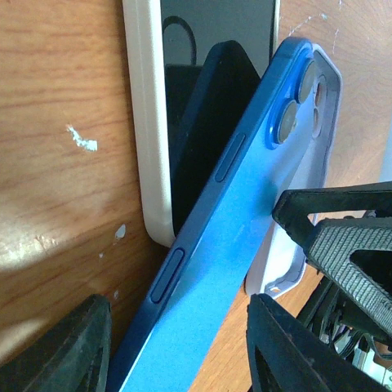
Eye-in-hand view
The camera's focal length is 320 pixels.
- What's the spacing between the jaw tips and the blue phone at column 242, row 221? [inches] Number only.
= 1.7
